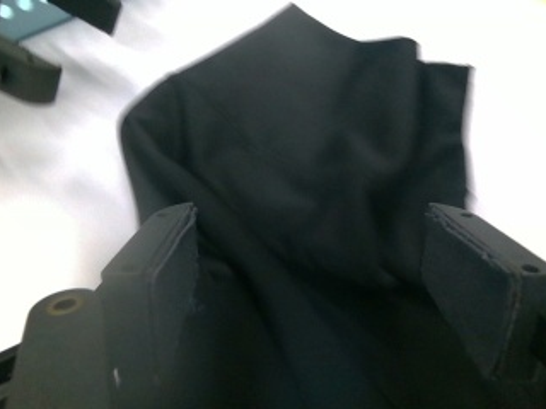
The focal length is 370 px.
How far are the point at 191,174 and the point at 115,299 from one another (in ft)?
0.421

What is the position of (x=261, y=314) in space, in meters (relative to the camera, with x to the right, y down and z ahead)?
(-0.004, 0.044, 0.147)

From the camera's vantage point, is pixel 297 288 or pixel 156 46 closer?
pixel 297 288

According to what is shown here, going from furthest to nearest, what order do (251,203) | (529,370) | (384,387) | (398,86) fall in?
1. (398,86)
2. (251,203)
3. (384,387)
4. (529,370)

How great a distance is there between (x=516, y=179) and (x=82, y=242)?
22.2 cm

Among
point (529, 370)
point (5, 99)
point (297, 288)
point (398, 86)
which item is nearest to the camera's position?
point (529, 370)

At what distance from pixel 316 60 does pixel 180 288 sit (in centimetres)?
18.5

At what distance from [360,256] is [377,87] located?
108mm

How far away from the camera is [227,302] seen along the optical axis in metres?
0.155

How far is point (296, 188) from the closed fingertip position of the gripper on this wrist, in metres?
0.069

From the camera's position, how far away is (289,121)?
20.3cm

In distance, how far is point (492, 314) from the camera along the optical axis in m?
0.073

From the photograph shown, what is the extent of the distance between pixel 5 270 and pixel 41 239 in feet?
0.068

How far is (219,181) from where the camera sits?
18.5 cm

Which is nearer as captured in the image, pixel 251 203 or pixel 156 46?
pixel 251 203

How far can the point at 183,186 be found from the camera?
0.179m

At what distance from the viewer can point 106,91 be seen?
0.250 m

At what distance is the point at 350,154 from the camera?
18.7 centimetres

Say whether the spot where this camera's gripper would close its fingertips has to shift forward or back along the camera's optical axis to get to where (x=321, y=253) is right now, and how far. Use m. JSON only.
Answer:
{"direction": "forward", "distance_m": 0.045}

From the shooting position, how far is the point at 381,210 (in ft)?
0.558

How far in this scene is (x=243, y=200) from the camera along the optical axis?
0.584ft

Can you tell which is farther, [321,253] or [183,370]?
[321,253]

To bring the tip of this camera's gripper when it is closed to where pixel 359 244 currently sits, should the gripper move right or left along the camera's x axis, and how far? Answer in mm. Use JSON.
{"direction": "right", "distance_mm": 26}

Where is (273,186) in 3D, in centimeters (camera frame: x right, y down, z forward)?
(0.1, -0.9, 18.0)

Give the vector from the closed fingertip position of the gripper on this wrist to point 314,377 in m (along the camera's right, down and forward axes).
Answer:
(0.004, 0.049, 0.006)

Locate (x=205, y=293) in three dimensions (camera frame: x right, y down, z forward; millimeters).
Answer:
(-28, 38, 157)

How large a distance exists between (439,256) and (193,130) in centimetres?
14.6
